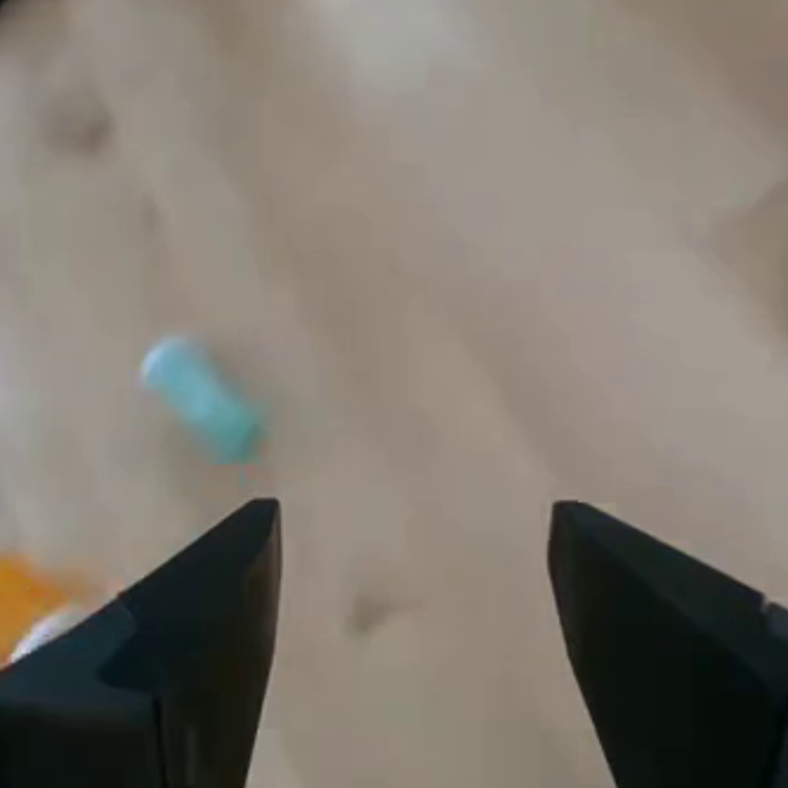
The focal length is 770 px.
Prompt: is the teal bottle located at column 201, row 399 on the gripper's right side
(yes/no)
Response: no

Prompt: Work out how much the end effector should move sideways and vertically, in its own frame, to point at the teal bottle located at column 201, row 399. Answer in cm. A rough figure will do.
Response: left: 8, then down: 7

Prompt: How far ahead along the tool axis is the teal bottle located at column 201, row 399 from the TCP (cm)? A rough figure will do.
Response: 23

